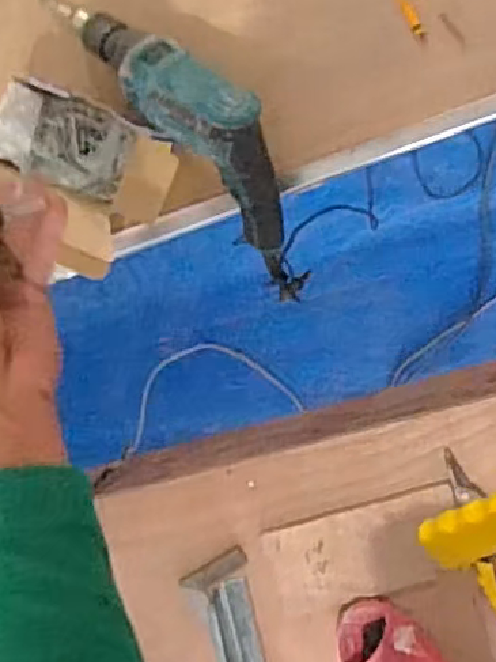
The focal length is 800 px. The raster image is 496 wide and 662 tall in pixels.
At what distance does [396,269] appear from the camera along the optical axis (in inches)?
69.55

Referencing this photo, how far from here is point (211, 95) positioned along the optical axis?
0.691 metres

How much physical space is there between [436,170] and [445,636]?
0.952 m

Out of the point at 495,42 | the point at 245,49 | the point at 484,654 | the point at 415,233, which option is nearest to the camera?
the point at 495,42

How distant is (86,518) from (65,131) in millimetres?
434

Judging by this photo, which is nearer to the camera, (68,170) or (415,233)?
(68,170)

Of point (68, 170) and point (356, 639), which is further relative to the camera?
point (356, 639)

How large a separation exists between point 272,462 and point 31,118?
586mm

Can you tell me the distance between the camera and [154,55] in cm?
73.7

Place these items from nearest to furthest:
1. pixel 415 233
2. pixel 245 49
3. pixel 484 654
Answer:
pixel 245 49 → pixel 484 654 → pixel 415 233

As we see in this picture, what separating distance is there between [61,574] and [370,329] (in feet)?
4.584

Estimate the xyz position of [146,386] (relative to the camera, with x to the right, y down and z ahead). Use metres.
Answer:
(-0.216, 0.114, 1.861)

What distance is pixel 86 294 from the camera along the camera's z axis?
6.130 ft

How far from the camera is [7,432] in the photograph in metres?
0.503

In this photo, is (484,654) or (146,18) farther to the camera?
(484,654)

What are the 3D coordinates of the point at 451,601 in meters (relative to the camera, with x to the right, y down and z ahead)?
(0.277, 0.358, 1.102)

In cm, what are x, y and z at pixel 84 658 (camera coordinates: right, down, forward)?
(-8.0, 16.5, 45.6)

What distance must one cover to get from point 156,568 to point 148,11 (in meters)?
0.766

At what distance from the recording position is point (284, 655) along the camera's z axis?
1183 mm

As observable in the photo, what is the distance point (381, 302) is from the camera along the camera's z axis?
179.0 cm

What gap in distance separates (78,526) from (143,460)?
2.862 feet

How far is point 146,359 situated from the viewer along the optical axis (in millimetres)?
1866

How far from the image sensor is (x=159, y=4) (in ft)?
2.605
